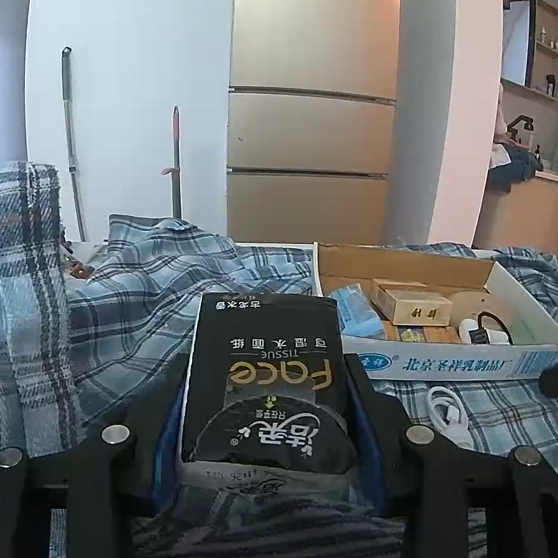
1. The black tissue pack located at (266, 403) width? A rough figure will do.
4 centimeters
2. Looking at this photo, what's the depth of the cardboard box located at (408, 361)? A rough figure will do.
26 centimeters
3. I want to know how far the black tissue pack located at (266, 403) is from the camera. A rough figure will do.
9 centimeters
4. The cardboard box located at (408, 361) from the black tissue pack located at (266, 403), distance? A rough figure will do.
21 centimeters
